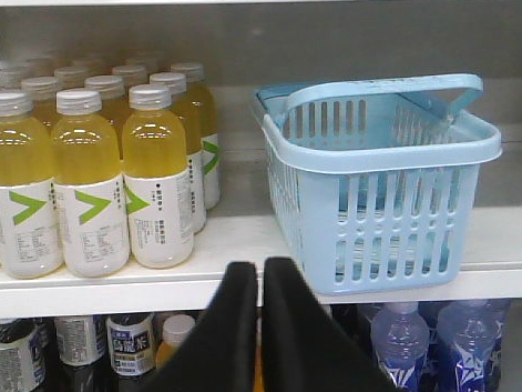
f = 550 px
Prompt: What direction, left or right, puts the gripper in line with the yellow bottles at (94, 183)?
A) right B) left
Response: B

Prompt: how much further does the gripper need to advance to be level with the yellow bottles at (94, 183)
A) 0.375 m B) 0.255 m
Response: A

